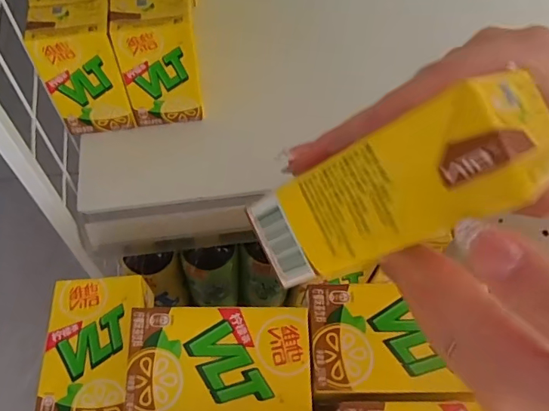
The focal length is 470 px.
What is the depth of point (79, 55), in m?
0.38
